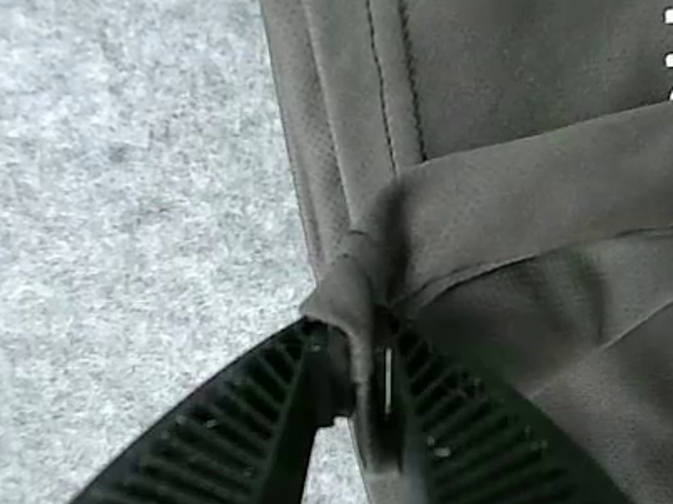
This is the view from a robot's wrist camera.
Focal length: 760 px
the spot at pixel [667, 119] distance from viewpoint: 13.2 centimeters.
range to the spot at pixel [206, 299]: 17.3 centimeters.
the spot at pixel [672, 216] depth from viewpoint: 13.9 centimeters.
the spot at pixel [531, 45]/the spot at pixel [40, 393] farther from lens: The spot at pixel [40, 393].
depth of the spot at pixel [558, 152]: 13.5 centimeters.
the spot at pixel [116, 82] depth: 15.3 centimeters.
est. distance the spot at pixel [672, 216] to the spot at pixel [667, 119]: 1.9 centimeters.
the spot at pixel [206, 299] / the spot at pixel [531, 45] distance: 8.9 centimeters.
